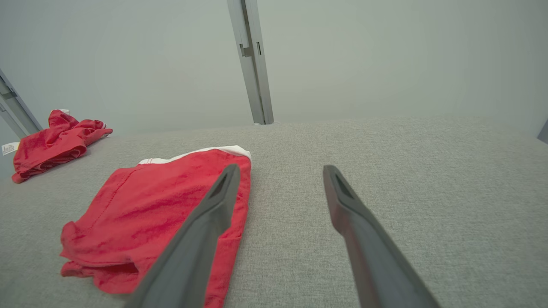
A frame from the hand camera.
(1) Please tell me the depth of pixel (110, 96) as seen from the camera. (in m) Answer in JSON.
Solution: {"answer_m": 0.783}
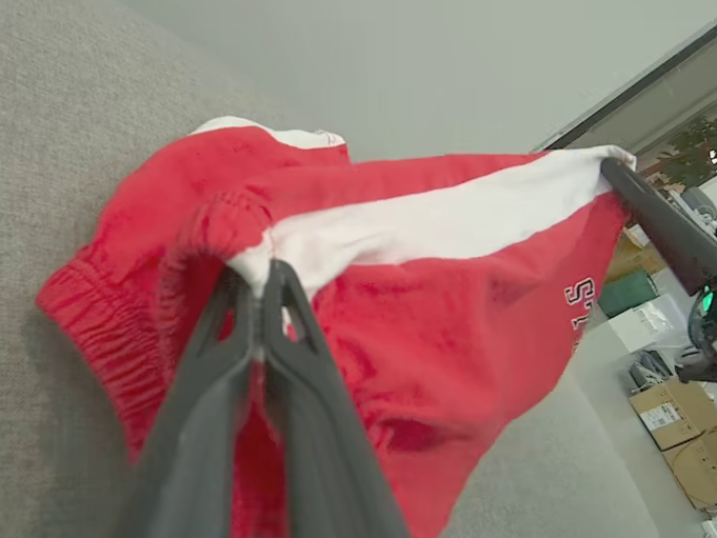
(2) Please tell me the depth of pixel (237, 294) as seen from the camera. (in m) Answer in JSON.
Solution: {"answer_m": 0.091}
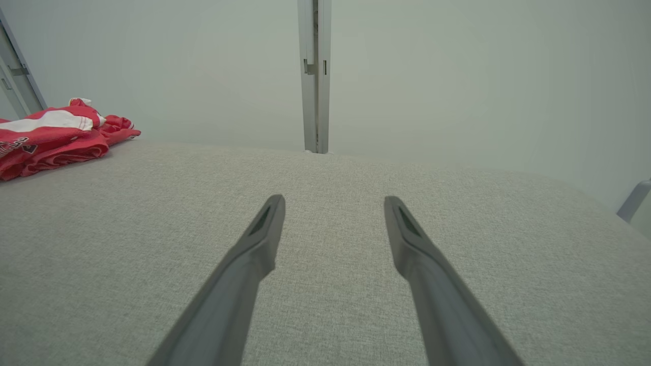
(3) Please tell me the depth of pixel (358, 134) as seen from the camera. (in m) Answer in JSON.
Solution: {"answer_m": 0.743}
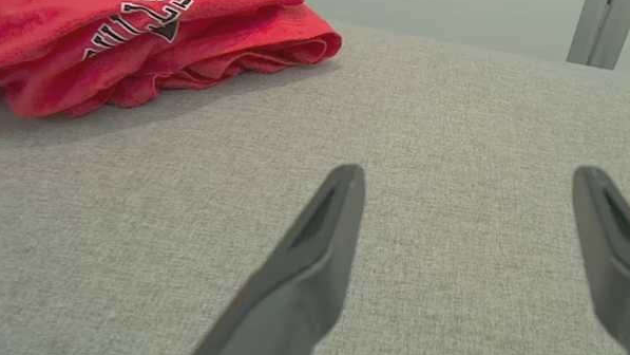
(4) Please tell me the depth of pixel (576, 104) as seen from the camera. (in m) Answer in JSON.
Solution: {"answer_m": 0.338}
